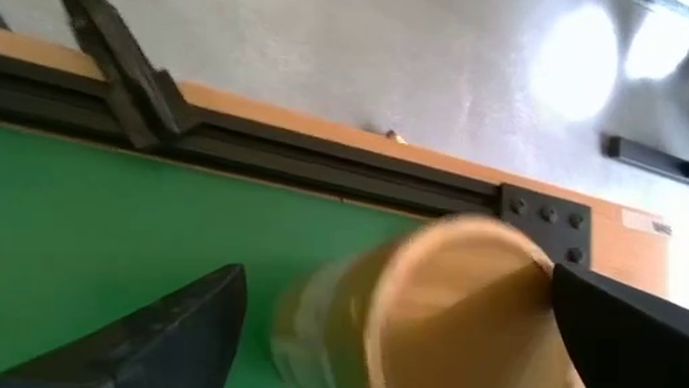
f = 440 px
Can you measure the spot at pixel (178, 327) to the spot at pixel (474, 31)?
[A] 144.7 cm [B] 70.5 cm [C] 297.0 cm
[A] 144.7 cm
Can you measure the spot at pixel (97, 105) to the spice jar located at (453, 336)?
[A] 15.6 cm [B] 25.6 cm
[A] 15.6 cm
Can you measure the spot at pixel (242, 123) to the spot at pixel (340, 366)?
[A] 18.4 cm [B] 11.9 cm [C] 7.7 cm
[B] 11.9 cm
